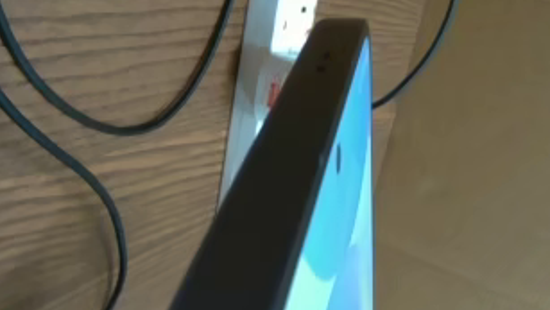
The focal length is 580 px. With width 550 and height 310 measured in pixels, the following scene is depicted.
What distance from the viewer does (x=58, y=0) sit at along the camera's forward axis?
0.953 ft

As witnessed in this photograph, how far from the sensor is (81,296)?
14.38 inches

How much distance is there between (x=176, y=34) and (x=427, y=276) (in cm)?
57.0

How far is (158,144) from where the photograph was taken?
1.263 feet

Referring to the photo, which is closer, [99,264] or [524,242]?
[99,264]

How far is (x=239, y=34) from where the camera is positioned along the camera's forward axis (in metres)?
0.419

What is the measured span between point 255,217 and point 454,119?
0.734 m

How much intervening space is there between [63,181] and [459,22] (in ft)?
1.887

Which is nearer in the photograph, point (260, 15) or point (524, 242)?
point (260, 15)

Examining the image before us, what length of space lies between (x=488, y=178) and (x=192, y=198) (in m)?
0.461

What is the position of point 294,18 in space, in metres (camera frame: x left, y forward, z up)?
(-0.015, 0.424, 0.095)

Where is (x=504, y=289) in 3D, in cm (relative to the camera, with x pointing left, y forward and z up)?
(-31.3, 75.0, -18.3)

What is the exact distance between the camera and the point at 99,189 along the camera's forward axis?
0.341 metres

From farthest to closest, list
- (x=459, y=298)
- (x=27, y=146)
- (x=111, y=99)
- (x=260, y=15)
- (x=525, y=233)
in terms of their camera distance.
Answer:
(x=459, y=298) > (x=525, y=233) > (x=260, y=15) > (x=111, y=99) > (x=27, y=146)

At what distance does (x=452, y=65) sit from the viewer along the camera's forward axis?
753mm

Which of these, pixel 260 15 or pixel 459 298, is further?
pixel 459 298

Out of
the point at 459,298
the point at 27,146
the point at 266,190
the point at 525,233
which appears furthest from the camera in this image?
the point at 459,298

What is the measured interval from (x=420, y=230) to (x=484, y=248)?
9.3cm

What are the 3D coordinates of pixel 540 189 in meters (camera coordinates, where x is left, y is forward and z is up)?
(-0.342, 0.714, -0.043)

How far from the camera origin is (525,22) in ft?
2.314

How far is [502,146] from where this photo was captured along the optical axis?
0.731m

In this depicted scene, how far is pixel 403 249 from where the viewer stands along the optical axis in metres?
0.814

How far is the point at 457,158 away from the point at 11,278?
1.935 feet
